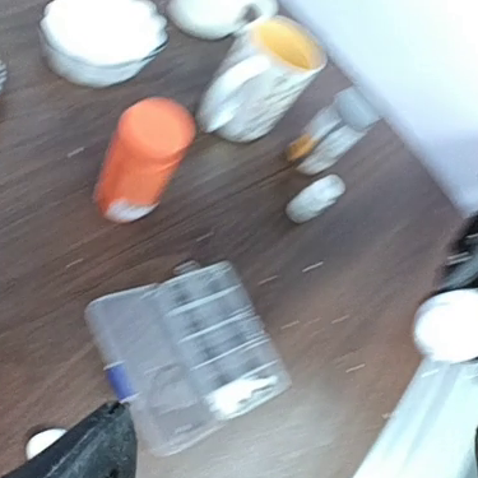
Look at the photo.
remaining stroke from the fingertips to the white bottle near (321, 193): 14 in
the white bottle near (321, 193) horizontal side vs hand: right
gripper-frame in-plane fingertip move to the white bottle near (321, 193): 1 in to the right / 3 in down
